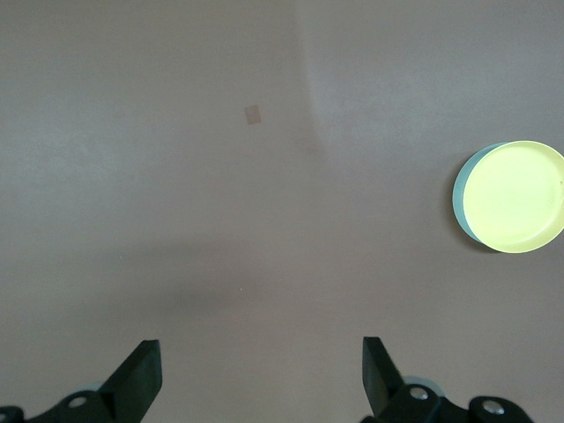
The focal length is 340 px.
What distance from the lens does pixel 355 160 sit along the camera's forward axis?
1.907ft

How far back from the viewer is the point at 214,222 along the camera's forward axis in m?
0.598

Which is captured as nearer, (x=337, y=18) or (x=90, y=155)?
(x=337, y=18)

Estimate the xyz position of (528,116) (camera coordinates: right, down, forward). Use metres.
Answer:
(0.409, -0.166, 0.569)

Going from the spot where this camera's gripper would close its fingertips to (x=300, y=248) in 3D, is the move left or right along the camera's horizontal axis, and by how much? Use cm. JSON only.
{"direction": "right", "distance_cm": 3.9}

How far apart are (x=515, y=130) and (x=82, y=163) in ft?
2.432

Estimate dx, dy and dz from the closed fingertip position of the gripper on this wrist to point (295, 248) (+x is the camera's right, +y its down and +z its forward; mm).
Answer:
(30, -5, 439)

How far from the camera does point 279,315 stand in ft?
2.038

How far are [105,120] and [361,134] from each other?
43.5 centimetres

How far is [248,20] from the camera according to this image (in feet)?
1.808

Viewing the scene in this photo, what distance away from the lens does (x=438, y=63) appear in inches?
21.96

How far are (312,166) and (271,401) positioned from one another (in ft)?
1.464

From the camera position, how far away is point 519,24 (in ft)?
1.799

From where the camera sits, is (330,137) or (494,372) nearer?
(330,137)

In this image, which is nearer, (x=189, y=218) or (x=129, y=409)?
(x=129, y=409)

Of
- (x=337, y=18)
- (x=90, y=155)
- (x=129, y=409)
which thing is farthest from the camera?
(x=90, y=155)

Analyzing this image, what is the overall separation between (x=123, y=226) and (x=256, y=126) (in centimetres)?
29.1

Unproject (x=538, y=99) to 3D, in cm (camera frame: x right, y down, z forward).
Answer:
(42.4, -19.4, 56.5)

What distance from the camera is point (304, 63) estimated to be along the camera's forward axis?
0.560m

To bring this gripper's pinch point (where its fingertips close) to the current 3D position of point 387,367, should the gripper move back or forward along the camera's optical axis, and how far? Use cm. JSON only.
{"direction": "back", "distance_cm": 4.4}

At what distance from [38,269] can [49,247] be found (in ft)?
0.157

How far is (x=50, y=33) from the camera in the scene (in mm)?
557

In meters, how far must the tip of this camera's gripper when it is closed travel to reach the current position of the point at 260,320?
0.478

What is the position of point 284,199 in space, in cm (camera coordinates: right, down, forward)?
(-0.1, -2.7, 59.1)

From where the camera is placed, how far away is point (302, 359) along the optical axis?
2.077ft

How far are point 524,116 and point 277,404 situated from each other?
676mm

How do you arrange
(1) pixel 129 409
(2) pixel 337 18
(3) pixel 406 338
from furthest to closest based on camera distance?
(3) pixel 406 338
(2) pixel 337 18
(1) pixel 129 409
